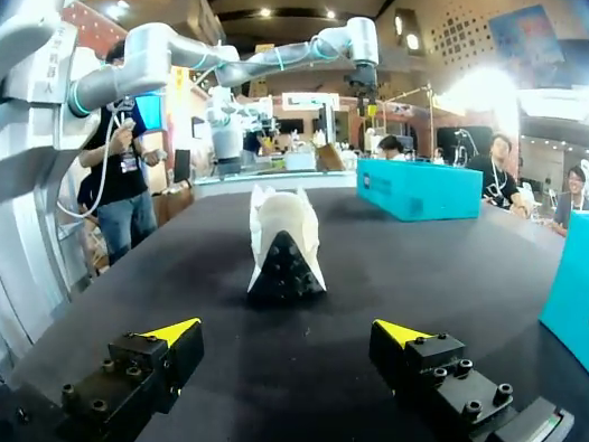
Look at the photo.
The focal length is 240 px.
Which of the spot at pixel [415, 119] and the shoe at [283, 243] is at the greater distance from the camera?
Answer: The spot at pixel [415, 119].
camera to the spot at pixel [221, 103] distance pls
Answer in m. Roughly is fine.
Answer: 1.40 m.
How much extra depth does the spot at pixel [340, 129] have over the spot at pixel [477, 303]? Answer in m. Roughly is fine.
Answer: 6.20 m.
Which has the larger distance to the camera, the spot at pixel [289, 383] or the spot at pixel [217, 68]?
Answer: The spot at pixel [217, 68].
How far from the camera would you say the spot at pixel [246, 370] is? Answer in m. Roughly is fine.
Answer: 0.17 m.
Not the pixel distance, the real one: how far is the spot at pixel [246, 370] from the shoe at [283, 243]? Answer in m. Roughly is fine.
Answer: 0.13 m.
